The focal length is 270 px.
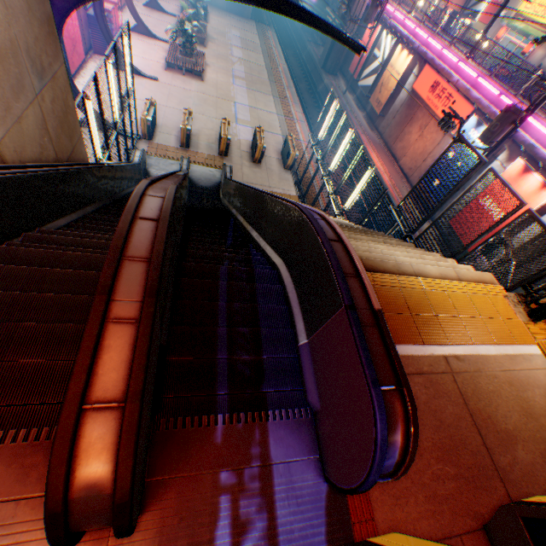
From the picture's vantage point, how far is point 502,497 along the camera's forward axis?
2.93 meters

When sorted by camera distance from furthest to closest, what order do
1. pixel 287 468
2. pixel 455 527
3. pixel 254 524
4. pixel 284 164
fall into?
pixel 284 164
pixel 455 527
pixel 287 468
pixel 254 524

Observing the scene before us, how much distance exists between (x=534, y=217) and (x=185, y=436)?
6627mm

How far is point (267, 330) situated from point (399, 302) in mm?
2218

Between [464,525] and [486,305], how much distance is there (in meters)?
3.39

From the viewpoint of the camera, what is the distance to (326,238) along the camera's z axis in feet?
9.84

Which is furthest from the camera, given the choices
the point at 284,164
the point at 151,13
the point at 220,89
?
the point at 151,13

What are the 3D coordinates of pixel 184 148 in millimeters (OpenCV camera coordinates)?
(-4844, -6856, 14977)

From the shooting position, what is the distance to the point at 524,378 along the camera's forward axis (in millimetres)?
4043

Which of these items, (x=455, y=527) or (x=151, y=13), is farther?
(x=151, y=13)

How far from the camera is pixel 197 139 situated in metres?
15.8

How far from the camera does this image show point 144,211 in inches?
105

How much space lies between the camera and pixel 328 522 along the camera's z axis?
2332mm

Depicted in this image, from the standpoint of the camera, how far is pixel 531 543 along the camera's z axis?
92.2 inches

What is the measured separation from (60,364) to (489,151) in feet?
60.2

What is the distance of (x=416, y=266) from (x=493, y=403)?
224 cm

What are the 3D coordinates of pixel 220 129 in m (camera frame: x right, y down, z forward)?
(-3.08, -8.44, 16.03)

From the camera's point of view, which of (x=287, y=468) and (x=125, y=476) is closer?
(x=125, y=476)

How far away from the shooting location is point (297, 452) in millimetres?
2549

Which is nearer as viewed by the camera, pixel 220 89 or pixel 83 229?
pixel 83 229

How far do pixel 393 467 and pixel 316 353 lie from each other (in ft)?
3.67

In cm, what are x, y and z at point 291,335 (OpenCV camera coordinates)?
(22, 75, 326)

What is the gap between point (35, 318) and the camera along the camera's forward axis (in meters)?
2.60
